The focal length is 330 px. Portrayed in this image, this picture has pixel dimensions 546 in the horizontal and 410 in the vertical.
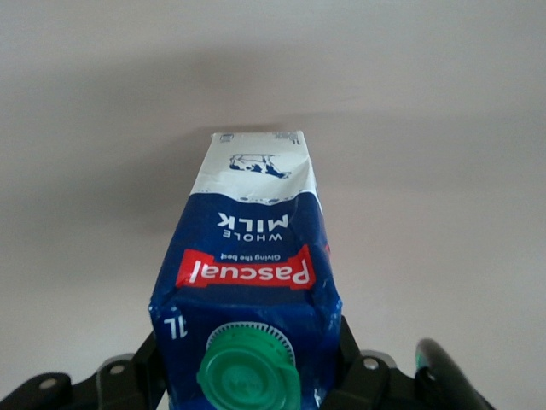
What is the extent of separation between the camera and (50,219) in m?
0.370

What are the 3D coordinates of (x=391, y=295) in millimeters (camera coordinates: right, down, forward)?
(158, 122, 448)

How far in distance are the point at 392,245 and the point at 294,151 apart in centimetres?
24.0

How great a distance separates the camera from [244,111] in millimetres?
321

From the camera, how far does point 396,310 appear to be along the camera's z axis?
0.463m

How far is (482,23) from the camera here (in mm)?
291

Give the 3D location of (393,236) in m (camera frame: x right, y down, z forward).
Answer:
(0.144, 0.036, 0.400)

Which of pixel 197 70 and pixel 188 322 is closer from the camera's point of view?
pixel 188 322

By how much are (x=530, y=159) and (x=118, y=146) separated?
1.439 feet

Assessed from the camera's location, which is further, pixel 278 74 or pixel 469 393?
pixel 278 74

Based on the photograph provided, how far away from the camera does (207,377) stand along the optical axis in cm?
10.5

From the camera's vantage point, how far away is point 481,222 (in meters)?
0.395

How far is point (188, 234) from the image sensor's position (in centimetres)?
13.6

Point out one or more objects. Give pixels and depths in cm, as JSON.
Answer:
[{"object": "green cap", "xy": [250, 371], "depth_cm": 10.2}]

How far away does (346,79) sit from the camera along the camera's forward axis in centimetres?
31.0

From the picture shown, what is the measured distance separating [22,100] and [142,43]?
0.130 meters

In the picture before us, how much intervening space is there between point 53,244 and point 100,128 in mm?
165

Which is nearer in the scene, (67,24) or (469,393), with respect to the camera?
(469,393)
